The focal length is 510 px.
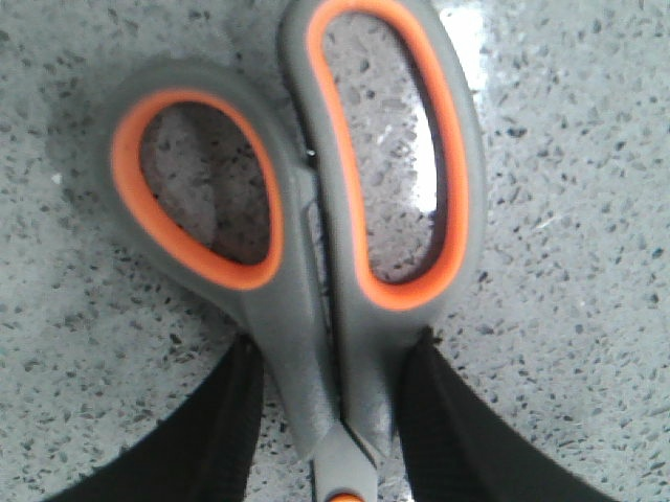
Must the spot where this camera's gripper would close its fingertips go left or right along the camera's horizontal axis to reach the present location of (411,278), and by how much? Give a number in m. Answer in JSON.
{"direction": "right", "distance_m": 0.018}

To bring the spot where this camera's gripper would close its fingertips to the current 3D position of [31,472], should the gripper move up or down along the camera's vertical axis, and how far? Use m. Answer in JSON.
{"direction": "down", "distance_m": 0.028}

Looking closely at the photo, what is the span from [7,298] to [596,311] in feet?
0.449

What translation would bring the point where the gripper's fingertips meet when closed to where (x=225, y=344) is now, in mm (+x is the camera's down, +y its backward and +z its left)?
(-6, -7, 26)

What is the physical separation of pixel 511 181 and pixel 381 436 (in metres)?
0.063

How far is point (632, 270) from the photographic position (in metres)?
0.121

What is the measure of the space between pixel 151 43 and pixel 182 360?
0.072 meters

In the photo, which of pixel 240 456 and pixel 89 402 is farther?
pixel 89 402

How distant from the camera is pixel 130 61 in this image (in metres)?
0.108

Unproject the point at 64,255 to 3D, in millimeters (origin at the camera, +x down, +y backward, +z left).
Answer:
(6, -118, 61)

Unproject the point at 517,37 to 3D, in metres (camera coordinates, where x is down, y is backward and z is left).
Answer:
(-0.040, -0.108, -0.038)

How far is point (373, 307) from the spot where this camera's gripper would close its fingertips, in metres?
0.022

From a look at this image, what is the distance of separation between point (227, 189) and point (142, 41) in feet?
0.113

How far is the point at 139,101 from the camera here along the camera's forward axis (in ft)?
0.330

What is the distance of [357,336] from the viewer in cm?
10.7

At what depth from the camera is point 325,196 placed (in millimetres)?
101

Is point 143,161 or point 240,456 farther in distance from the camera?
point 143,161

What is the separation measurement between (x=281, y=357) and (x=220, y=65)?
2.45 inches

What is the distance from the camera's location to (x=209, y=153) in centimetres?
11.2

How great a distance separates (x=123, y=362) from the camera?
12.4 cm

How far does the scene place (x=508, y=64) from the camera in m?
0.109

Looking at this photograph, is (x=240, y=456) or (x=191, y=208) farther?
(x=191, y=208)

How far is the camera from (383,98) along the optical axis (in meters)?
0.110

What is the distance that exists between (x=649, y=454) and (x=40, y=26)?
0.174 metres

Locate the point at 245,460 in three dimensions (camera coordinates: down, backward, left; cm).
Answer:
(4.2, -9.5, 1.6)
